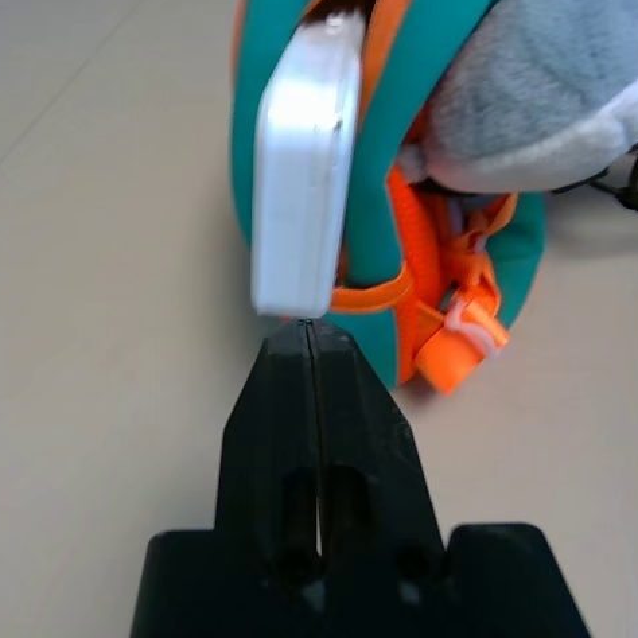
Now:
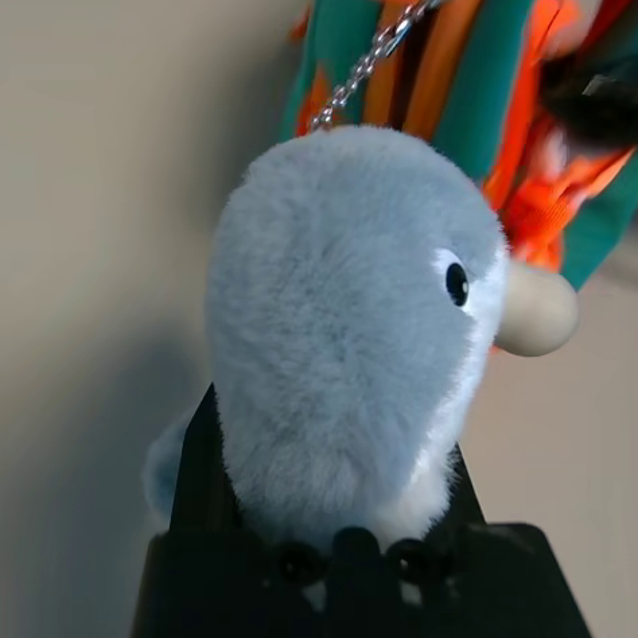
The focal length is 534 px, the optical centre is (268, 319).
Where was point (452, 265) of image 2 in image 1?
moved
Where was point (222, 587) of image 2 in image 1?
on the gripper
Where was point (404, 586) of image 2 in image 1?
on the gripper
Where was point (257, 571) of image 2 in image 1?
on the gripper
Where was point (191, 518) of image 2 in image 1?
on the gripper
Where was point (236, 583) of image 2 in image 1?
on the gripper
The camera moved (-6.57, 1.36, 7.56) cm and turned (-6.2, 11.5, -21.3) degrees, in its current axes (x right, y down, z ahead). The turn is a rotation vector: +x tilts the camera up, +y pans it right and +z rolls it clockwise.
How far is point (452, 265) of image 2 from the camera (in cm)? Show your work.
Match in image 1: it moved, so can't triangulate
Estimated depth ≈ 7.2 cm
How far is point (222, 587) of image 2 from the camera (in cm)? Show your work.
Match in image 1: it moves with the camera, so can't triangulate
Estimated depth ≈ 6.0 cm
